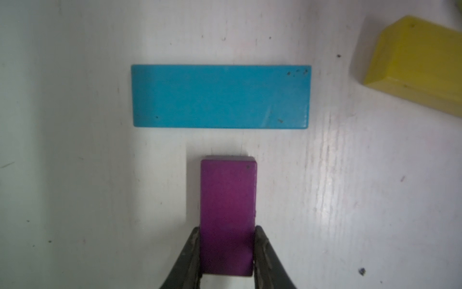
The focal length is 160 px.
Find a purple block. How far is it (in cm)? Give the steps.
Location: (228, 176)
Edges: (200, 215), (254, 216)
Size in the image = sqrt((254 - 200)**2 + (216 - 215)**2) = 54 px
Real size ~ 2.8 cm
Distance from the camera = focal length * real size / size in the image = 160 * 2.8 / 54 = 8.3 cm
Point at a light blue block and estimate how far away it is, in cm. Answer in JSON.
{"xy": [212, 96], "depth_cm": 8.1}
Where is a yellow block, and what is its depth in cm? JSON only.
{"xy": [414, 70], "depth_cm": 7.8}
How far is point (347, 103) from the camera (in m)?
0.093
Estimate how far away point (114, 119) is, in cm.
9.8
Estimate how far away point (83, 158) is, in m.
0.101
